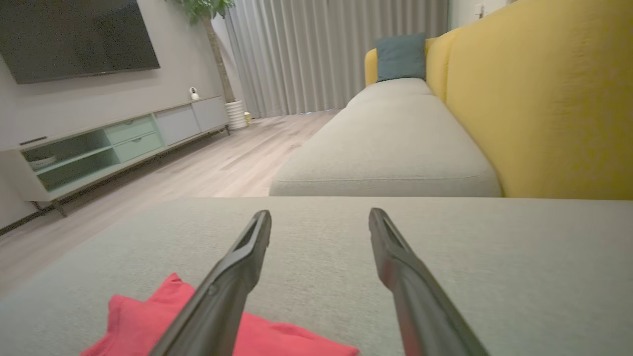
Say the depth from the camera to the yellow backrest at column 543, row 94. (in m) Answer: Approximately 0.39 meters.
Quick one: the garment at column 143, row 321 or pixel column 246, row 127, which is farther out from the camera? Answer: Pixel column 246, row 127.
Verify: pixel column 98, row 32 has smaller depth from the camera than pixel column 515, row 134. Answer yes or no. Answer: No.
